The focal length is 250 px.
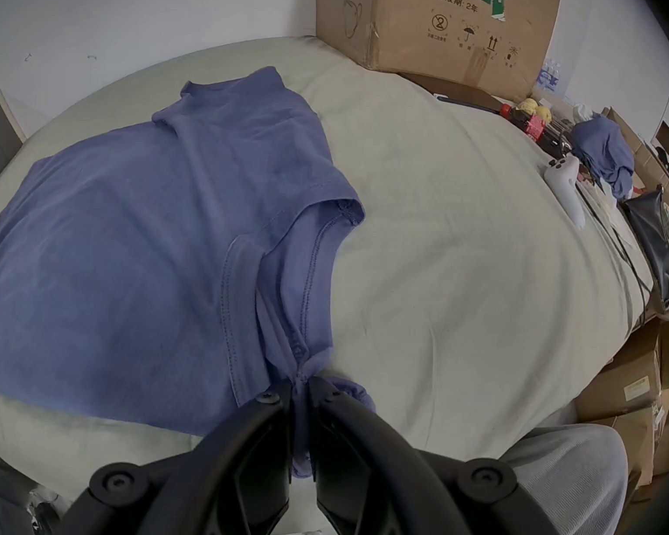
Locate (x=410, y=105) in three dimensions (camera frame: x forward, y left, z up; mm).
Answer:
(311, -119, 239)

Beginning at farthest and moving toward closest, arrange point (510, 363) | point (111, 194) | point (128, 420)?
point (111, 194), point (510, 363), point (128, 420)

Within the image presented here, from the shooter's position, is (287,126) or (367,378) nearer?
(367,378)

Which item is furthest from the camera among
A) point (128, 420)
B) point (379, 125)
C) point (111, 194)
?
point (379, 125)

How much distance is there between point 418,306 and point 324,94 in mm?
315

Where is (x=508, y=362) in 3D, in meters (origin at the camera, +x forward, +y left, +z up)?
(0.138, -0.123, -0.063)

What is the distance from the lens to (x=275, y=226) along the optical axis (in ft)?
0.541

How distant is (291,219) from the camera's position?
0.535ft

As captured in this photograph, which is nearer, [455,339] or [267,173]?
[455,339]

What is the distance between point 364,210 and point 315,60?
48.5 centimetres

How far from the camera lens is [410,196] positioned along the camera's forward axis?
0.202m

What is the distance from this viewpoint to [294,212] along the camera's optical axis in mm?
164

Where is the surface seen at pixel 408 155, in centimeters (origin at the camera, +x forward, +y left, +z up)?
(23.4, -7.9, 11.4)

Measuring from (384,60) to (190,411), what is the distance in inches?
25.02

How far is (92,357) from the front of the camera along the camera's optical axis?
0.345 feet

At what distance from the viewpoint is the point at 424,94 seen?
349 mm

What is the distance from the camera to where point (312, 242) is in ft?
0.524

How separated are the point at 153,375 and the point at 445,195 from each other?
0.268 m

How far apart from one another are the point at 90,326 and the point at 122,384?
5.1 cm

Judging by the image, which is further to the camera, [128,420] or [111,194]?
[111,194]

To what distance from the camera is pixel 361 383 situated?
13.0 centimetres

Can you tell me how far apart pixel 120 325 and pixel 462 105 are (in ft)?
1.861

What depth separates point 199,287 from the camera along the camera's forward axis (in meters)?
0.145
